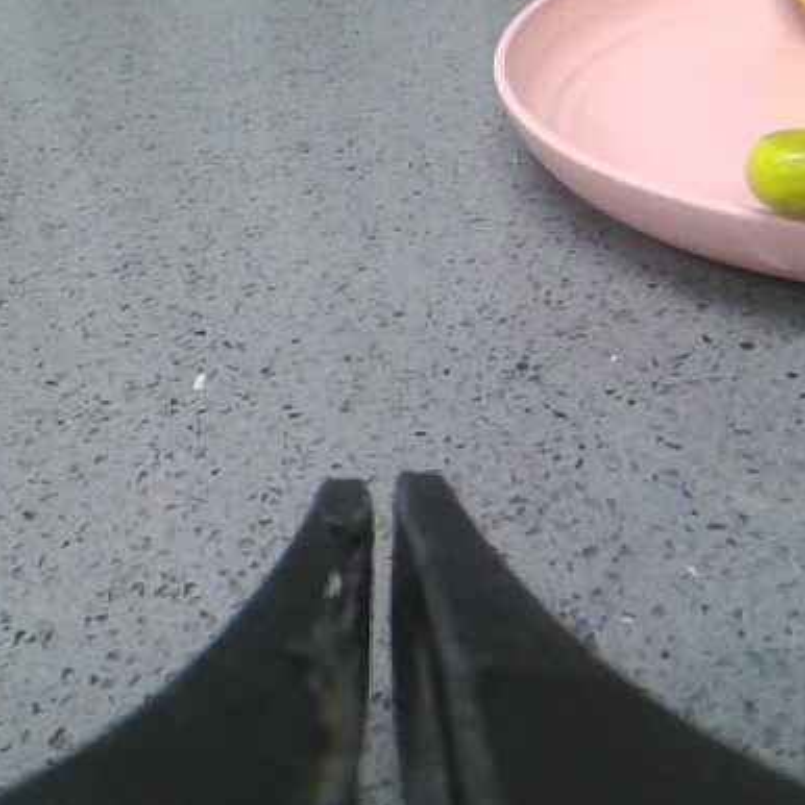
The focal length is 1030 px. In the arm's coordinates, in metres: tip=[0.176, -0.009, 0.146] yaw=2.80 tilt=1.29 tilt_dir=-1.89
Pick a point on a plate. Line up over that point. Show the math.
Plate: pixel (647, 99)
Spot straight below the gripper: (388, 795)
Gap right in the image ≈ 0.078 m
Gap up in the image ≈ 0.207 m
Image right, in the arm's axes = (cos(yaw), sin(yaw)) = (cos(2.80), sin(2.80)) = (-0.942, 0.335)
Image up, in the arm's axes = (-sin(yaw), cos(yaw)) = (-0.335, -0.942)
Move = gap right × image right + gap up × image up = 0.078 × (-0.942, 0.335) + 0.207 × (-0.335, -0.942) = (-0.143, -0.169) m
New position = tip + move = (0.176, -0.009) + (-0.143, -0.169) = (0.033, -0.178) m
Length of the move = √((-0.143)² + (-0.169)²) = 0.221 m
Lined up before moving (within 0.02 m)? 0.221 ≥ 0.02, so no
